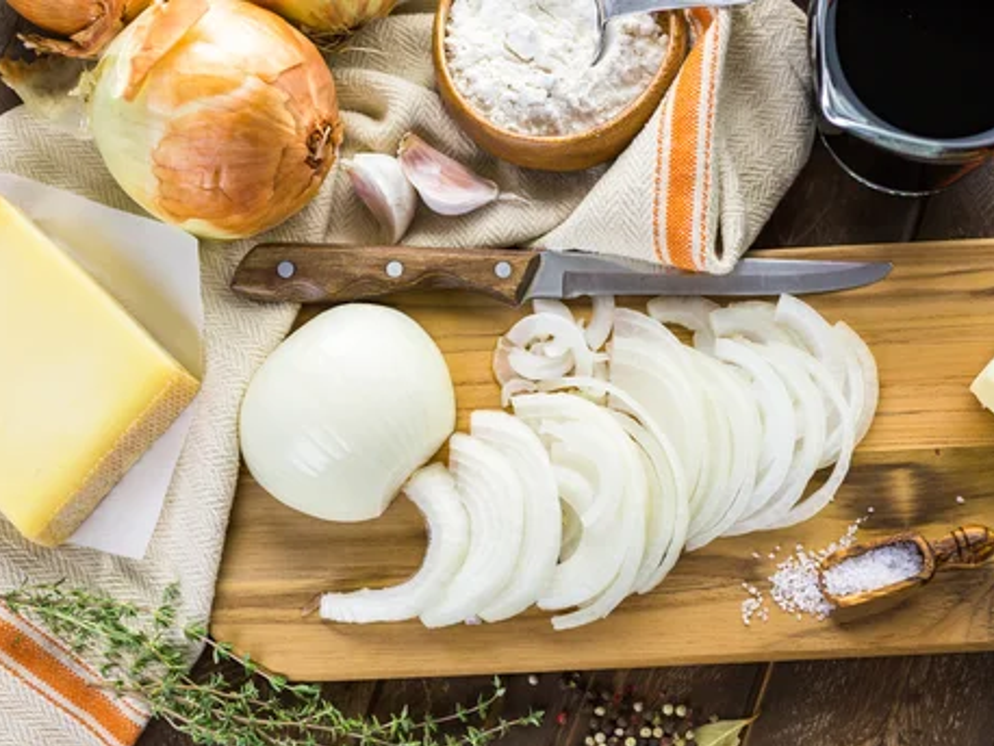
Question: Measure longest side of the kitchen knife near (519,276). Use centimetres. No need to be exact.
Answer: close to 23 centimetres

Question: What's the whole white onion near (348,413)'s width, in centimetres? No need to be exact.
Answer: Around 8 centimetres across.

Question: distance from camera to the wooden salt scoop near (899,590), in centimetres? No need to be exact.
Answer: About 66 centimetres.

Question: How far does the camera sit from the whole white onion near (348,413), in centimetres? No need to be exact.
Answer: I'd say 65 centimetres.

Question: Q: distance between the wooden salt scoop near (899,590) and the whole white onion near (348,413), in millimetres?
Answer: Approximately 204 millimetres.

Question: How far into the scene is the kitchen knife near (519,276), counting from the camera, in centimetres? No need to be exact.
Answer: Its depth is about 67 centimetres.

